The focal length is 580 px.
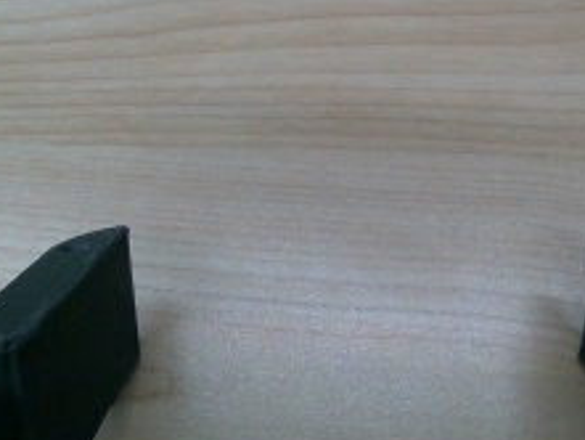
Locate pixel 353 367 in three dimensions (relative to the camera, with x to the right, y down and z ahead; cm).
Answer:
(1.1, 2.6, 10.2)

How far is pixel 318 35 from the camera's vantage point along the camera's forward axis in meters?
0.141

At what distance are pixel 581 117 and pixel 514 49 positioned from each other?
2.4 centimetres

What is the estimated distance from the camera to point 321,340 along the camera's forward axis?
10.5 cm

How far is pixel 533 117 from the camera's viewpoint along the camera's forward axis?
127mm

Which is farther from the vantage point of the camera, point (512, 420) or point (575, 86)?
point (575, 86)

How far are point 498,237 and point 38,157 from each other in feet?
0.322

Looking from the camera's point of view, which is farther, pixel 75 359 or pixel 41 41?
pixel 41 41

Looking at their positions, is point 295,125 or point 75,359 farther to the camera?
point 295,125

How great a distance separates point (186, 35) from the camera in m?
0.142

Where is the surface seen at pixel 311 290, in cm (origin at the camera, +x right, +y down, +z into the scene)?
(0.4, 1.3, 10.9)

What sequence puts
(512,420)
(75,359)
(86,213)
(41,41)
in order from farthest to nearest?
(41,41)
(86,213)
(512,420)
(75,359)

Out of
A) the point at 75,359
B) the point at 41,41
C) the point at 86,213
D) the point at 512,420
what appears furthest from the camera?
the point at 41,41

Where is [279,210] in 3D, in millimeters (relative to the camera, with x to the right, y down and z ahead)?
(-3, -2, 118)

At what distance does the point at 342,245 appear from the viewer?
114 millimetres

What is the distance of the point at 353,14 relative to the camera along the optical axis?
14.4 cm

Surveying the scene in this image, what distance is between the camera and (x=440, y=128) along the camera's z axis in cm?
12.6

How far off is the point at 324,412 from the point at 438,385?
0.021 metres

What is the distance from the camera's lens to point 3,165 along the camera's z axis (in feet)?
0.411

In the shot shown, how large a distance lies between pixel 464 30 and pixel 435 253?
62 mm

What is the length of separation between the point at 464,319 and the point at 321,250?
3.0 centimetres

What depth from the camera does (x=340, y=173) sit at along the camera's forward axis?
122 millimetres

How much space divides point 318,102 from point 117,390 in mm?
74
